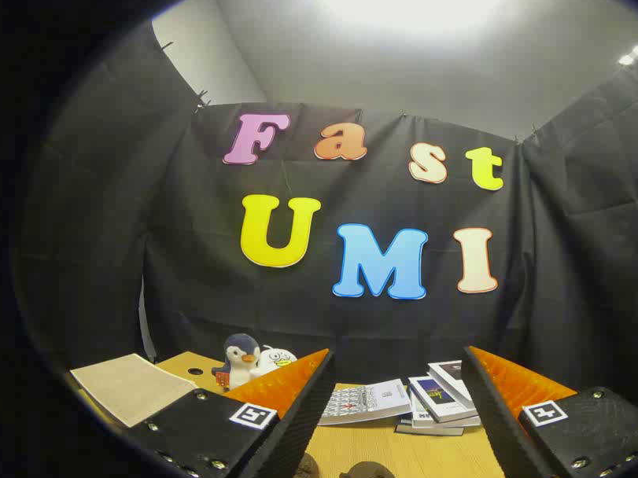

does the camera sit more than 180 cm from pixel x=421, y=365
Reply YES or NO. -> NO.
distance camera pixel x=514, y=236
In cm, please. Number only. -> 90.7
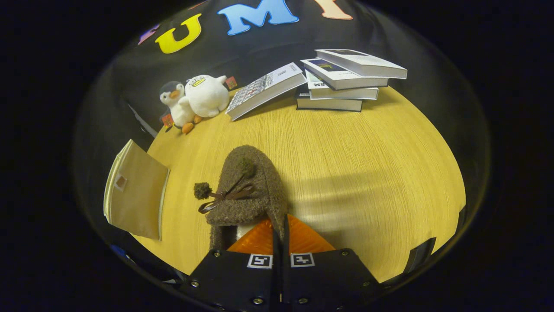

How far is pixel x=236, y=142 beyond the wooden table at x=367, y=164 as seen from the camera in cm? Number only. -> 12.4
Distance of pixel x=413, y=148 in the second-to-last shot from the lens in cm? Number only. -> 110.4
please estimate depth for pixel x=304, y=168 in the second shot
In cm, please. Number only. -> 23.6
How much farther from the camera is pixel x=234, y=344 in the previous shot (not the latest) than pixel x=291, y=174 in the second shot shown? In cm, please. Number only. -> 38.5
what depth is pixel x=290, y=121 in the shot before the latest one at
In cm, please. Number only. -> 122.4
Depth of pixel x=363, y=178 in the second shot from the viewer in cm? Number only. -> 19.3
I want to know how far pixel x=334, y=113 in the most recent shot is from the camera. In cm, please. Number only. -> 29.4
